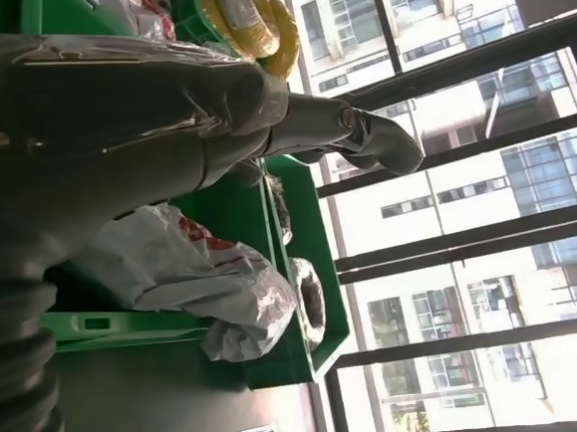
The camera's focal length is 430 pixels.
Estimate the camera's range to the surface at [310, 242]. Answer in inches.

It's 33.6 in away.

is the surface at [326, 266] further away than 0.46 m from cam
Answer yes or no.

yes

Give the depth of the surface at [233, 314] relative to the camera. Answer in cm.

34.4 cm, roughly.

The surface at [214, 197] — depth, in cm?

Estimated at 64.8 cm.

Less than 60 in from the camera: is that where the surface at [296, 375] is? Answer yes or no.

yes

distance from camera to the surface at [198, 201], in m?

It's roughly 0.655 m from the lens.

